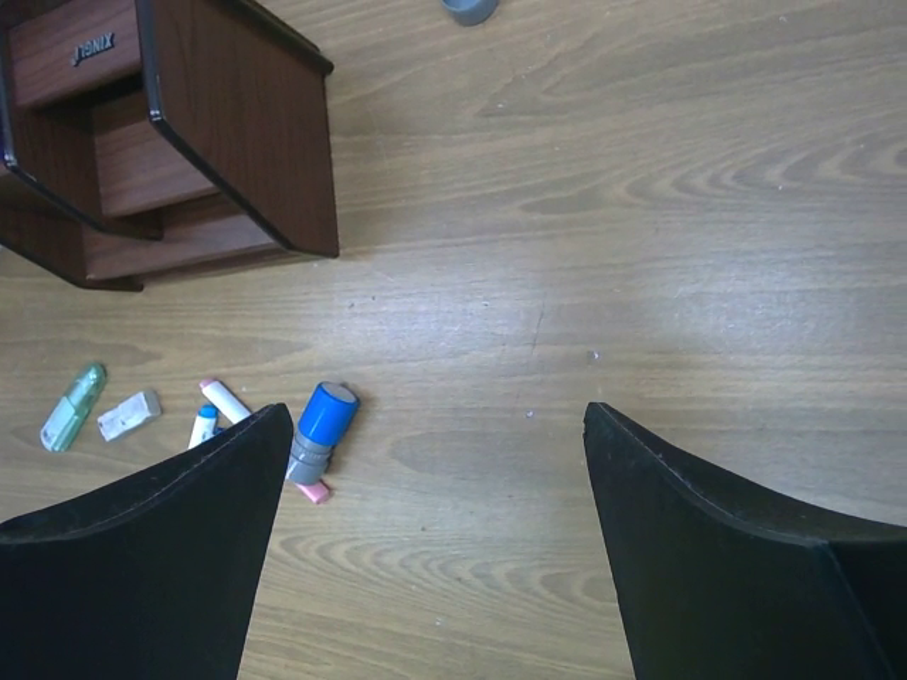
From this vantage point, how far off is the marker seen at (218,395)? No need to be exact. Depth: 39 centimeters.
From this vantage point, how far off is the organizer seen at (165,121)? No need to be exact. Depth: 24 centimeters.
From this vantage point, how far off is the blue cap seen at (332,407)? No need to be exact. Depth: 33 centimeters.
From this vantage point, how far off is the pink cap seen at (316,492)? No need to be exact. Depth: 36 centimeters.
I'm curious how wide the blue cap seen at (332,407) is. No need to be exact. 3 centimeters wide.
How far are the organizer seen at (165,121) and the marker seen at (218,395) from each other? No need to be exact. Roughly 20 centimeters.
